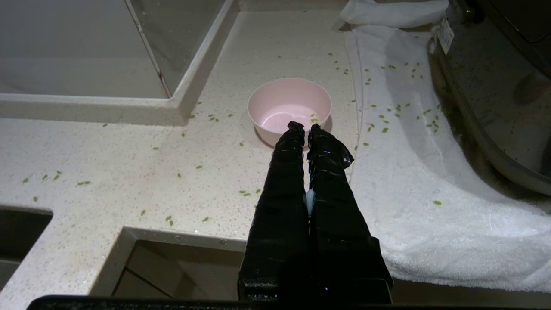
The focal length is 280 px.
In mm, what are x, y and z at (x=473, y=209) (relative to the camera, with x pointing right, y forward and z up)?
(202, 289, -52)

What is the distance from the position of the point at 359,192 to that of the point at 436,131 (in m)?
0.14

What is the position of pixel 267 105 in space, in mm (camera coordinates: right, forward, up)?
(-14, 379, 72)

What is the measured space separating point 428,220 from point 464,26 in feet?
0.76

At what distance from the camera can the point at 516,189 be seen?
298mm

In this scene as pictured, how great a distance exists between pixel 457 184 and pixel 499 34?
15.4 centimetres

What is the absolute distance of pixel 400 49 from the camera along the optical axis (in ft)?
1.53

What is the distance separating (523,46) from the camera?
237mm

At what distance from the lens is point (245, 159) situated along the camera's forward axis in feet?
1.10

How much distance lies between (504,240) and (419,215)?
7.6cm

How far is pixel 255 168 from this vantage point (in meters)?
0.33

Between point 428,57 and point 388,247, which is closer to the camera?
point 388,247

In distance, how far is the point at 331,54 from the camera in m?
0.47

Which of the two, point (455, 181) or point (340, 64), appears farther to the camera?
point (340, 64)

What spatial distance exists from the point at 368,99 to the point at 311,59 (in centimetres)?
12.8

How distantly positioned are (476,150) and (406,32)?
0.27 meters

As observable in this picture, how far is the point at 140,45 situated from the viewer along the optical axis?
281 mm

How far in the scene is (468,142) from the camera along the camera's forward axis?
343mm

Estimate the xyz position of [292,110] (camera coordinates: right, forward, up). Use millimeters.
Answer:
(20, 382, 67)

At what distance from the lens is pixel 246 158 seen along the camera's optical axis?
13.21 inches

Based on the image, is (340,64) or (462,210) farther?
(340,64)
